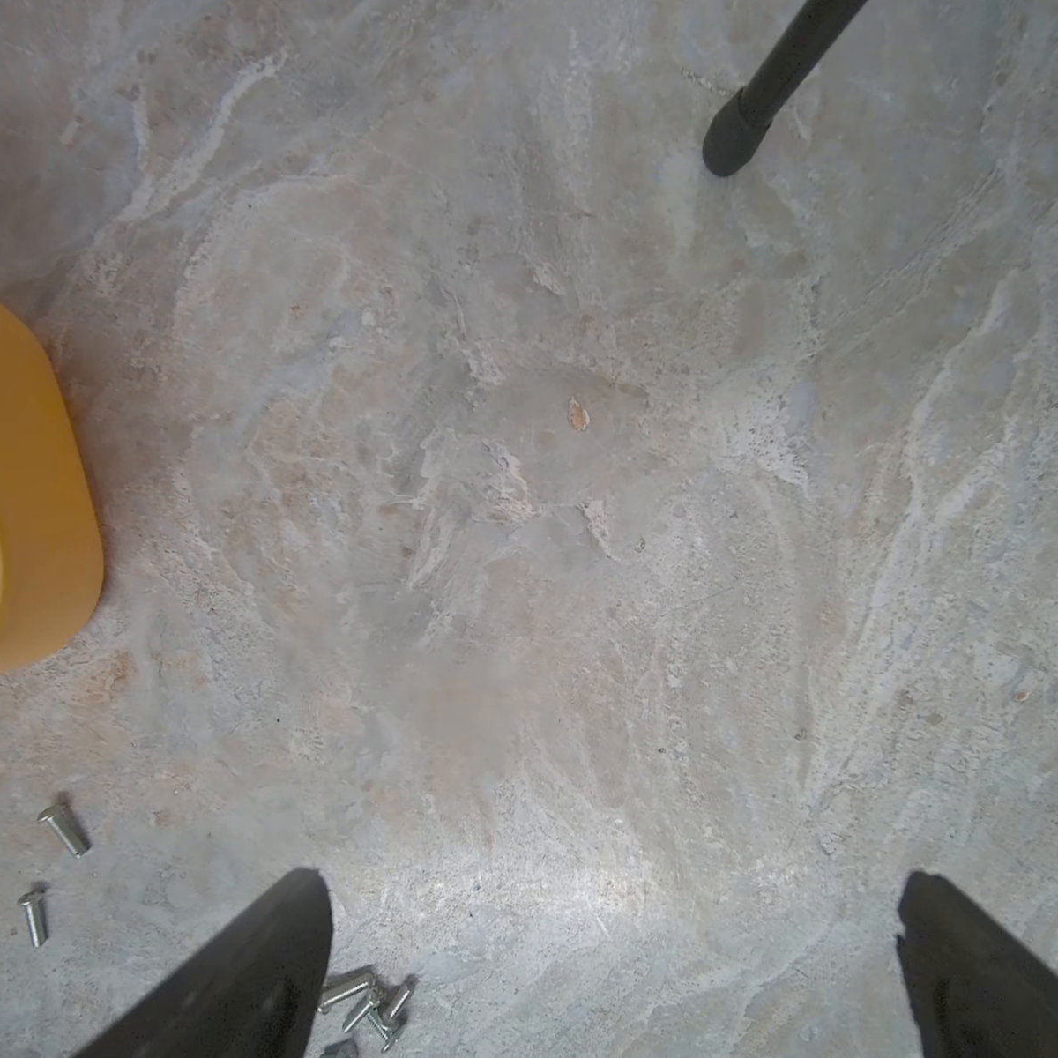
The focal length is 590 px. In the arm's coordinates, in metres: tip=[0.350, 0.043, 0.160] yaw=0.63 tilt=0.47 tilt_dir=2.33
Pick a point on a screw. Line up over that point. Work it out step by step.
Screw: at (59, 817)
Spot straight below the gripper: (641, 695)
Gap right in the picture ≈ -0.251 m
Gap up in the picture ≈ -0.052 m
Picture right, in the arm's axes = (cos(yaw), sin(yaw)) = (cos(0.63), sin(0.63)) = (0.808, 0.589)
Picture up, in the arm's axes = (-sin(yaw), cos(yaw)) = (-0.589, 0.808)
Move = gap right * picture right + gap up * picture up = -0.251 * (0.808, 0.589) + (-0.052) * (-0.589, 0.808) = (-0.172, -0.190) m
Target = tip + move = (0.350, 0.043) + (-0.172, -0.190) = (0.178, -0.147) m
Length of the move = sqrt((-0.172)^2 + (-0.190)^2) = 0.256 m
Lined up already (within 0.02 m)? 0.256 >= 0.02, so no
